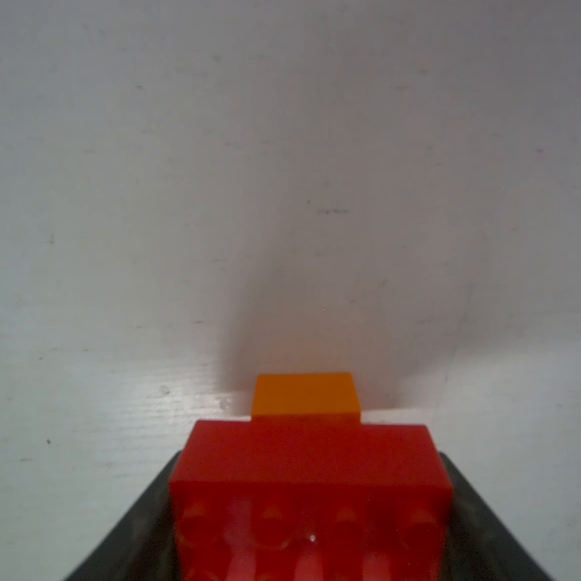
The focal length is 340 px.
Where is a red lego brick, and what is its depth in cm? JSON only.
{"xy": [299, 500], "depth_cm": 6.5}
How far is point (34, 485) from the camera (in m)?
0.119
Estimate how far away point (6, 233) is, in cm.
9.4
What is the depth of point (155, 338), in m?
0.106
